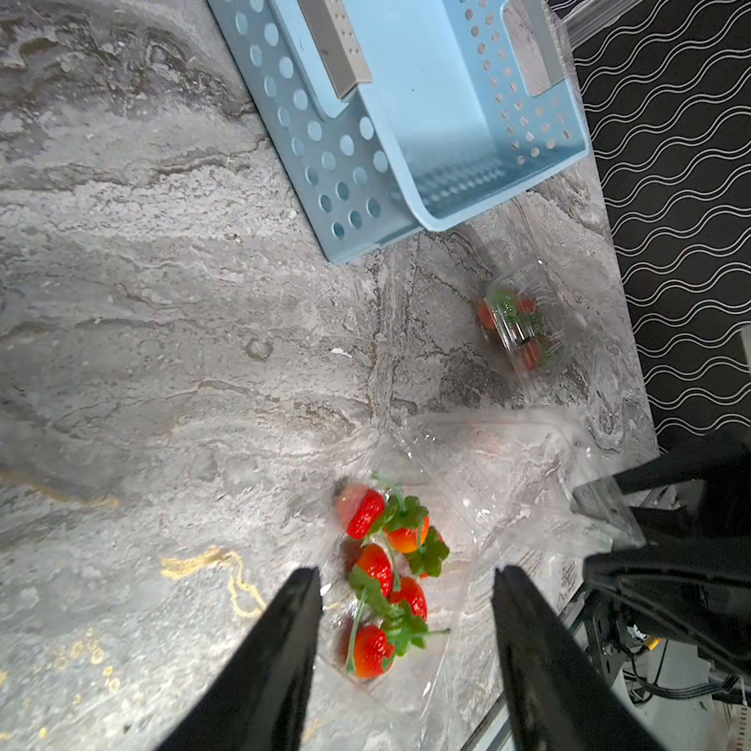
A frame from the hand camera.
Which horizontal and vertical shift centers the end effector on the blue basket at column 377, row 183 (cm)? No need to be exact.
left by 2 centimeters, then up by 7 centimeters
In which lateral direction, left or right, does the strawberry at column 372, row 504 sit relative to the gripper?
left
How far does the hand need to go straight ahead to be even with the blue basket (cm)? No need to be exact.
around 15 centimeters
How much approach distance remains between the fingertips and the strawberry at column 372, row 504 (cm)? No need to be exact.
around 11 centimeters
